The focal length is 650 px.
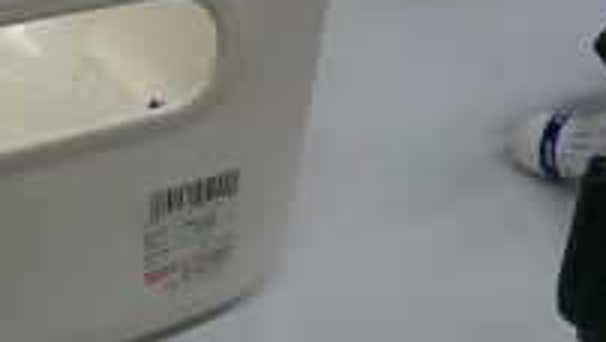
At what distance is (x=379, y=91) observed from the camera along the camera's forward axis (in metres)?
0.325

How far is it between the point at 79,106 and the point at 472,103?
18.3 centimetres

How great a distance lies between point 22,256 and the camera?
0.454ft

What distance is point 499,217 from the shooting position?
258 mm

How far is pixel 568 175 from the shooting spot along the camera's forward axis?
26.8 cm

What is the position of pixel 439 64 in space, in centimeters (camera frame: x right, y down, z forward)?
(6.9, -5.6, 35.5)

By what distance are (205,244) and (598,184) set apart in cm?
10.7

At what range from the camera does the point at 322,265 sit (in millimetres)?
225

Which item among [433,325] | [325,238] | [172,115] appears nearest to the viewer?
[172,115]

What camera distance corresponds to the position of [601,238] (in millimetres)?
89

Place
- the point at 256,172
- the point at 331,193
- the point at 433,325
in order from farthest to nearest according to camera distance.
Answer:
1. the point at 331,193
2. the point at 433,325
3. the point at 256,172

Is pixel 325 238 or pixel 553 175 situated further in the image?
pixel 553 175

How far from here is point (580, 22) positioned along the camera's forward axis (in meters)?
0.415

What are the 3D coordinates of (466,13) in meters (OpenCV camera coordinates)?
(0.096, -0.095, 0.413)

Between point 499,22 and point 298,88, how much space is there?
27.6 centimetres

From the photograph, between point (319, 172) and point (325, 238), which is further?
point (319, 172)

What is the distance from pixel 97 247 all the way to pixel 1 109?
0.468 feet

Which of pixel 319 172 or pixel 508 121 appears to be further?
pixel 508 121

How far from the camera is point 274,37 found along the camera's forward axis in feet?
0.485

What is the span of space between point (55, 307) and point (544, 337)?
0.146 meters

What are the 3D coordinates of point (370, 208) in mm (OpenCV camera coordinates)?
(24, 14, 253)

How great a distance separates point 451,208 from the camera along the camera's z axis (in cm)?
25.9

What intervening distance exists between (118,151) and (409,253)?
5.02 inches
